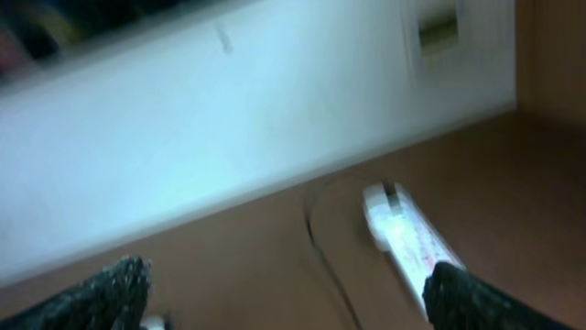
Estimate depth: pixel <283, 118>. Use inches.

25.9

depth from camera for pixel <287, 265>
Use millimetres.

474

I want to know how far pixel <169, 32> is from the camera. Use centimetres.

55.0

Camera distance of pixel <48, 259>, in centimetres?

73.1

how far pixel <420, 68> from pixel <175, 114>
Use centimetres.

53.5

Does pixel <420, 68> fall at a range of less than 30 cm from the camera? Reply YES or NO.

NO.

